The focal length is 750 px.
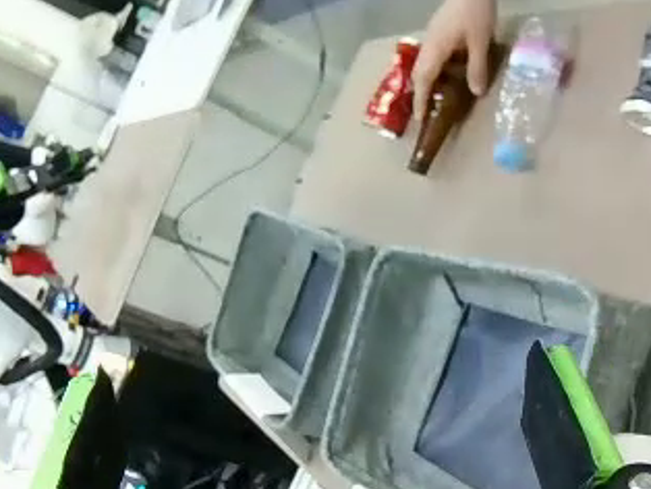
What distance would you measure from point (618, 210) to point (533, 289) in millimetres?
111

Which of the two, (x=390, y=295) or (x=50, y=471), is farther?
(x=390, y=295)

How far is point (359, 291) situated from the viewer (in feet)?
2.59

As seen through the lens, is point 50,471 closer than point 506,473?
Yes

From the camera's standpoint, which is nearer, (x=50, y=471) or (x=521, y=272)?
(x=50, y=471)

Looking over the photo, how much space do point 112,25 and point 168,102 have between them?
3.52 metres

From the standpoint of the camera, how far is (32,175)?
0.82 meters

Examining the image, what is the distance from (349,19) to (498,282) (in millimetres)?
2988

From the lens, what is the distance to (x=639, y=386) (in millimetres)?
518

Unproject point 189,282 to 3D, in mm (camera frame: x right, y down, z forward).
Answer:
(-501, 144, 2770)

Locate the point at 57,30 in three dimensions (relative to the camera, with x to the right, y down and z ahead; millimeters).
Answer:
(-2020, -1605, 5299)

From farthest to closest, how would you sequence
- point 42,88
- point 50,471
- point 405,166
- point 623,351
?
point 42,88 > point 405,166 > point 623,351 > point 50,471

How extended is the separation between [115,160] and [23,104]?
10.931 feet

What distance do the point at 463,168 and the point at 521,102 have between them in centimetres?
12.5

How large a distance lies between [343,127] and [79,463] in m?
1.05

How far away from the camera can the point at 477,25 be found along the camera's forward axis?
834 mm

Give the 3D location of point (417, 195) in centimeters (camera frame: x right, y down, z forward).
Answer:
(11.2, -5.8, 90.9)

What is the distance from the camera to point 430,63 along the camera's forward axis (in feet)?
2.87

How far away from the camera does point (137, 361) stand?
190.7 cm

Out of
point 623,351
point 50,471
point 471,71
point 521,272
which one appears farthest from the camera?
point 471,71

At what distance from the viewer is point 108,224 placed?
6.914ft

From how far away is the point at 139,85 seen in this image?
249.2 centimetres

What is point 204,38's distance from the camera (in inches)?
79.56
